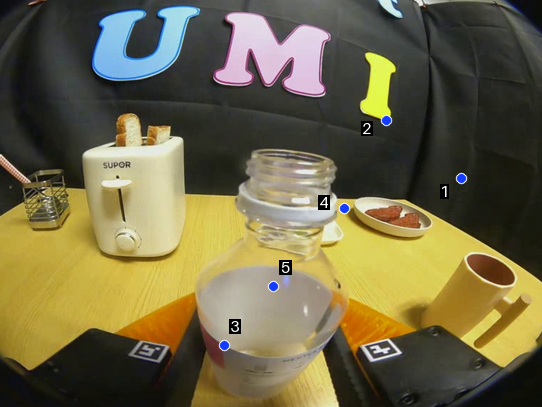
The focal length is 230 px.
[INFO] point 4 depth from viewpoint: 0.552 m.
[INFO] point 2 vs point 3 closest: Point 3.
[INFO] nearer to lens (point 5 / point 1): Point 5.
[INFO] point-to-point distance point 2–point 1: 0.463 m.
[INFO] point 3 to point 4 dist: 0.516 m.
